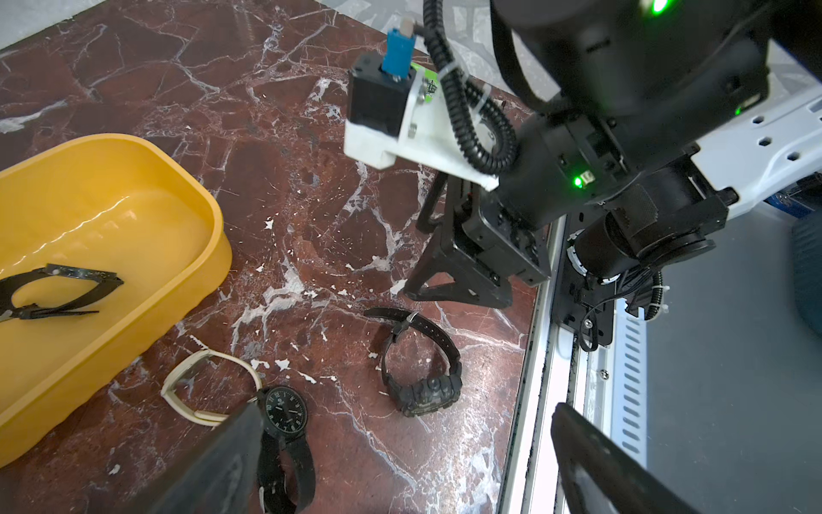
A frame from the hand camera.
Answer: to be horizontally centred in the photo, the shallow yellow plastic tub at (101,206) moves right.
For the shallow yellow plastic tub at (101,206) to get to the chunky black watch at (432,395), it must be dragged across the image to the right.
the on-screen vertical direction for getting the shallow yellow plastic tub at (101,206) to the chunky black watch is down
